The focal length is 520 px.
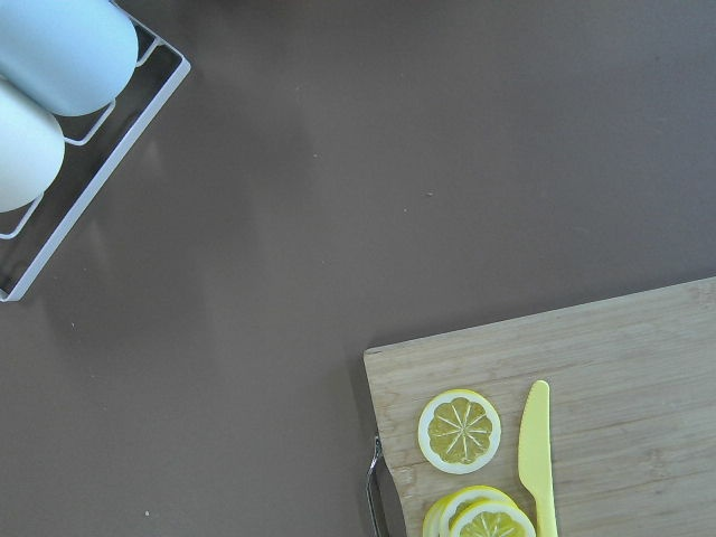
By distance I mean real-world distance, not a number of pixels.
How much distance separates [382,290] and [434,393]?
8.3cm

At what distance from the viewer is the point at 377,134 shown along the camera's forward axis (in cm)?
39.0

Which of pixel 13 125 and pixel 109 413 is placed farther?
pixel 109 413

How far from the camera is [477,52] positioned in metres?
0.39

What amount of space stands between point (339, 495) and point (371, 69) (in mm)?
318

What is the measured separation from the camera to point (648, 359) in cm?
36.5

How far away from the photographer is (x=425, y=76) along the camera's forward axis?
39.0cm

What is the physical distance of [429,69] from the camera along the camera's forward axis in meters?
0.39

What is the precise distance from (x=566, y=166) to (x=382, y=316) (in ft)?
0.58

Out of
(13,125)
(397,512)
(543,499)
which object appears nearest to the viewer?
(13,125)

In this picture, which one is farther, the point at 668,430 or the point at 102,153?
the point at 102,153

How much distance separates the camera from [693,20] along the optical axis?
0.38m

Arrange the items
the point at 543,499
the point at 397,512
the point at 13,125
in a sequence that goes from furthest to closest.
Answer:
the point at 397,512 > the point at 543,499 > the point at 13,125

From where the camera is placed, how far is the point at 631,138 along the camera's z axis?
1.261ft

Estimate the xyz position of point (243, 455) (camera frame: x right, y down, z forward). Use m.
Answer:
(-0.086, 0.137, 0.388)

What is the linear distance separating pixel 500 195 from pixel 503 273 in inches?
2.29

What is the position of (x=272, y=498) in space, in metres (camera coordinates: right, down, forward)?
(-0.064, 0.169, 0.387)

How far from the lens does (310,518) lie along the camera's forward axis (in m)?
0.39

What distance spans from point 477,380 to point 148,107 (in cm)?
31.1

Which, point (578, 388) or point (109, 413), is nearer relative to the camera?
point (578, 388)

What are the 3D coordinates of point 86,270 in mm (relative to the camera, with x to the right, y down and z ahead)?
(-206, -1, 395)

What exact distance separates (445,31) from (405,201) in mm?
131

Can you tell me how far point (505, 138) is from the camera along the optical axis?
387mm
